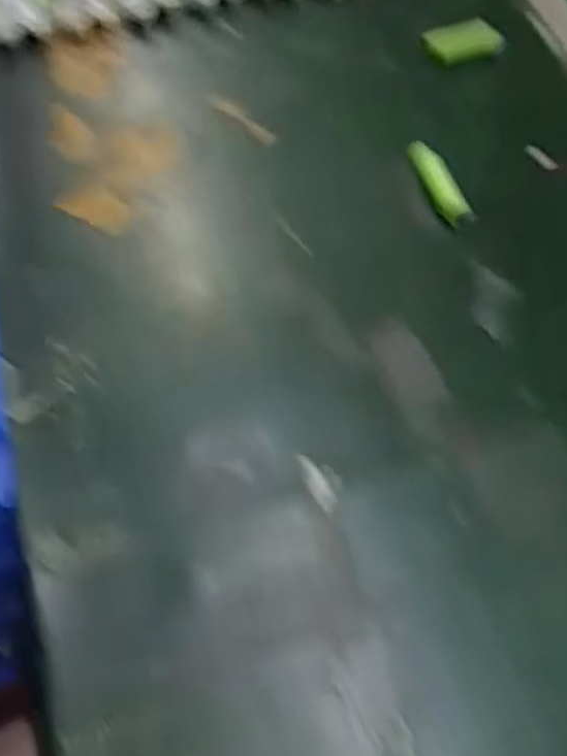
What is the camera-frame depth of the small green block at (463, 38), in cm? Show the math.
Edge pixels: (427, 50), (500, 33)
Real size across the view ~ 5.1 cm
Size in pixels = sqrt((500 - 427)**2 + (50 - 33)**2) = 75 px
Focal length ~ 780 px
Distance = focal length * real size / size in pixels = 780 * 5.1 / 75 = 53.0 cm
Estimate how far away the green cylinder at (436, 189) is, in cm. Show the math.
Edge pixels: (413, 141), (460, 223)
Real size across the view ~ 5.6 cm
Size in pixels = sqrt((460 - 413)**2 + (223 - 141)**2) = 95 px
Distance = focal length * real size / size in pixels = 780 * 5.6 / 95 = 46.0 cm
